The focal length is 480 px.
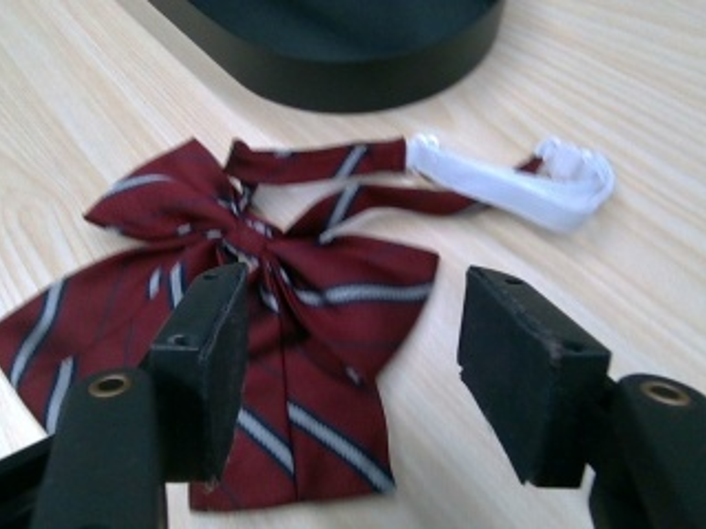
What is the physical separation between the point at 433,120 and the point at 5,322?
19.1 cm

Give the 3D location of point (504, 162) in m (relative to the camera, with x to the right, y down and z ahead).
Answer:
(0.063, -0.043, 0.207)

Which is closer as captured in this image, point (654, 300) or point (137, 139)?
point (654, 300)

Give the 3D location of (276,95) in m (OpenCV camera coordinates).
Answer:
(-0.035, -0.078, 0.219)

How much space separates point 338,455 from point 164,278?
87mm

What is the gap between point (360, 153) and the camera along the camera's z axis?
19.3 cm

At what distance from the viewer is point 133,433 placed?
0.181 ft

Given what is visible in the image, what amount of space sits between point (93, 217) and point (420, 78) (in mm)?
147

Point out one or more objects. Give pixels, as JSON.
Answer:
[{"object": "maroon striped bow tie", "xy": [323, 305]}]

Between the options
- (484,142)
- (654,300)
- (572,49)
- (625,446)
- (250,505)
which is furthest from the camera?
(572,49)

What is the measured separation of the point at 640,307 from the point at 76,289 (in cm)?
20.1

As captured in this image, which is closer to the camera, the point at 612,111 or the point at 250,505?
the point at 250,505

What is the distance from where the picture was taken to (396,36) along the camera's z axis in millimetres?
242

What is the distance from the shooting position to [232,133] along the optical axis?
0.704 ft

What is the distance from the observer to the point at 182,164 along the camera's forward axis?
198 millimetres

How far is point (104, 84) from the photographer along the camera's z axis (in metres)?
0.232

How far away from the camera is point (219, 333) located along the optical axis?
0.076 m

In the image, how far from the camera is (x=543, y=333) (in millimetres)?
78
